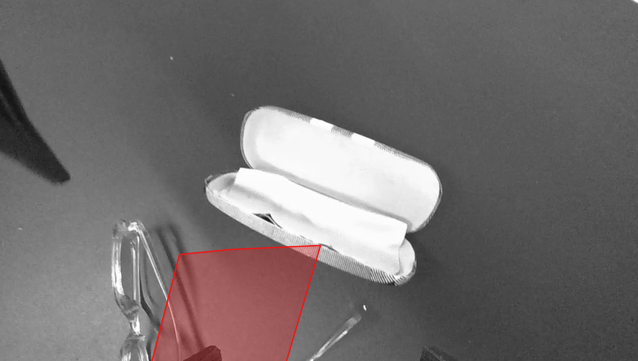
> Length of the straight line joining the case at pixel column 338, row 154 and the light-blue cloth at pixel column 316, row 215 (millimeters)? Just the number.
49
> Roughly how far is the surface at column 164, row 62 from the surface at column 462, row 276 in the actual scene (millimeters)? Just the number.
342
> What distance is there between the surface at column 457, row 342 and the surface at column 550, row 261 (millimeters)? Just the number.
98
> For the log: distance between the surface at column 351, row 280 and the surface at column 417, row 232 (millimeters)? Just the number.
66
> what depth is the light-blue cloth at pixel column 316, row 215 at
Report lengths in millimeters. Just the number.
247
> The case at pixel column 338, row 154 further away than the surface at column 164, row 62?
no
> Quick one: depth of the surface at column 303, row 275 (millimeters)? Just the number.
251
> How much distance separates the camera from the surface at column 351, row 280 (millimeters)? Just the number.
249
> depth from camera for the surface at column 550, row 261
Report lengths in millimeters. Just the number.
250
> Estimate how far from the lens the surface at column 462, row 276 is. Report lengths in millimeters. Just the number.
248
